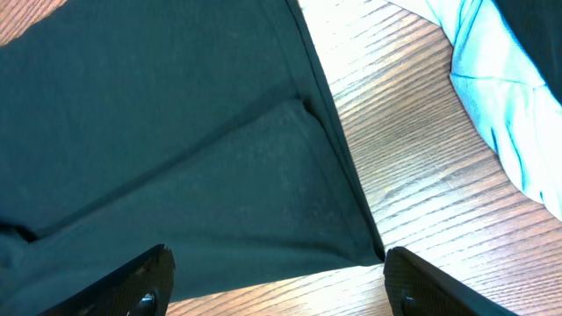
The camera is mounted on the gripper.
Do the fingers need to come up or go down in the wrist cam's view to aim at the cloth at <514, 109>? -> up
sideways and vertical correction to aim the gripper at the dark fabric at <531, 16>? Report lengths in cm. -> right by 14.9cm, up by 7.7cm
Relative to my gripper, is the cloth at <514, 109> on the left or the right? -> right
